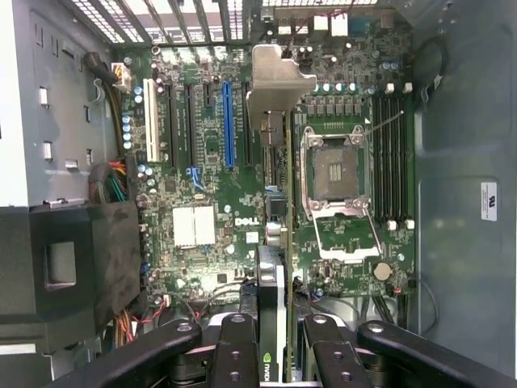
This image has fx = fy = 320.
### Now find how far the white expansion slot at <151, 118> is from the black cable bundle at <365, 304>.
32.2cm

